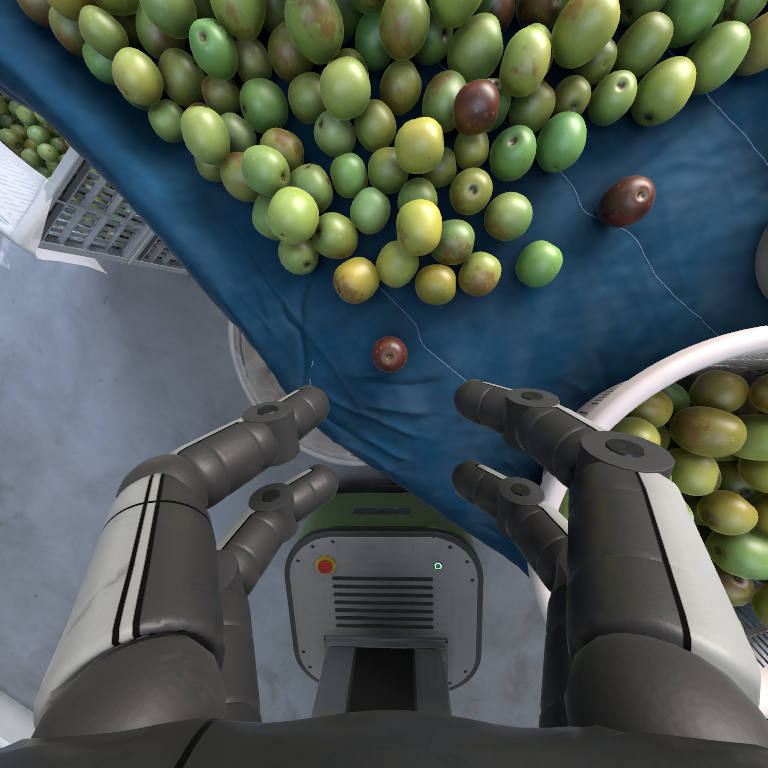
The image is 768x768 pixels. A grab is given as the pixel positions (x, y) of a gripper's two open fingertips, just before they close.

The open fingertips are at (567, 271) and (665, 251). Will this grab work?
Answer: No

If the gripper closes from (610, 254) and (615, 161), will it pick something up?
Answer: Yes

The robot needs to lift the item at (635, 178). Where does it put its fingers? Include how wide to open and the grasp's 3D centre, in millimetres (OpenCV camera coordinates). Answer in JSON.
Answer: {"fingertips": [[601, 173], [625, 243]], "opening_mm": 53, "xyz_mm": [166, -127, 232]}

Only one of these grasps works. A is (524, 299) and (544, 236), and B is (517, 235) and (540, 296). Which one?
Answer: A

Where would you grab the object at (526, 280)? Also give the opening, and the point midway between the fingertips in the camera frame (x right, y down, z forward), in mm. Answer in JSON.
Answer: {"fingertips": [[503, 313], [559, 218]], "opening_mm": 77, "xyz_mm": [112, -89, 244]}

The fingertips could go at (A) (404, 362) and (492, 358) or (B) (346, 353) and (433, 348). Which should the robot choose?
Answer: B

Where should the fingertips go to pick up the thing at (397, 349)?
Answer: [[362, 341], [418, 361]]

